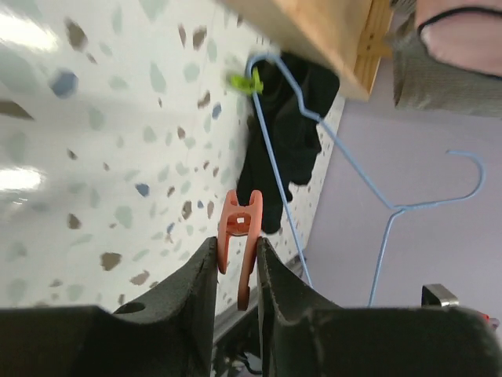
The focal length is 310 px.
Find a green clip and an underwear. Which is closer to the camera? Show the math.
Green clip: at (245, 81), depth ≈ 30.3 cm
Underwear: at (286, 141), depth ≈ 37.2 cm
Comparison: 30.3 < 37.2
Answer: green clip
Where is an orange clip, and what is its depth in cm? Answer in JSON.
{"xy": [252, 242], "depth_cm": 14.2}
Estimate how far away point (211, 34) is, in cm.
25.6
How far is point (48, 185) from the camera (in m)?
0.17
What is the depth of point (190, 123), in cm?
26.4
